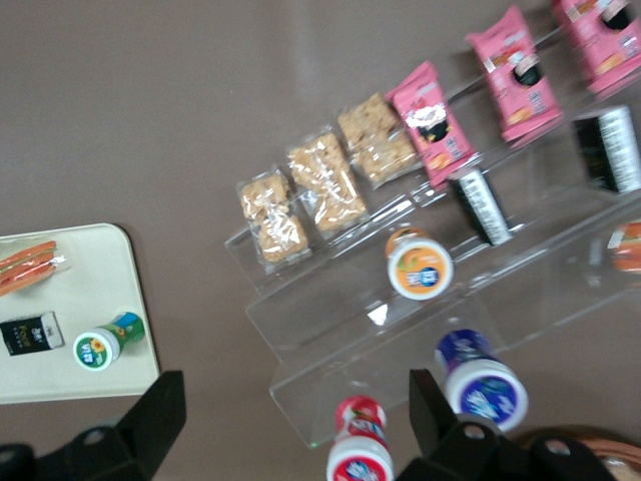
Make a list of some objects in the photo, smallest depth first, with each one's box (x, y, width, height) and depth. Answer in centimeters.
1. red and white bottle: [327, 396, 67, 85], 31.9 cm
2. orange and white bottle: [386, 227, 68, 74], 34.7 cm
3. pink snack packet: [553, 0, 88, 93], 38.5 cm
4. pink snack packet: [466, 6, 96, 135], 40.4 cm
5. pink snack packet: [386, 62, 91, 124], 42.3 cm
6. wrapped biscuit bar: [339, 93, 82, 95], 44.9 cm
7. wrapped biscuit bar: [288, 130, 80, 108], 46.2 cm
8. wrapped biscuit bar: [237, 170, 72, 103], 47.7 cm
9. clear acrylic display stand: [226, 31, 415, 416], 54.2 cm
10. white tray: [0, 223, 158, 181], 57.1 cm

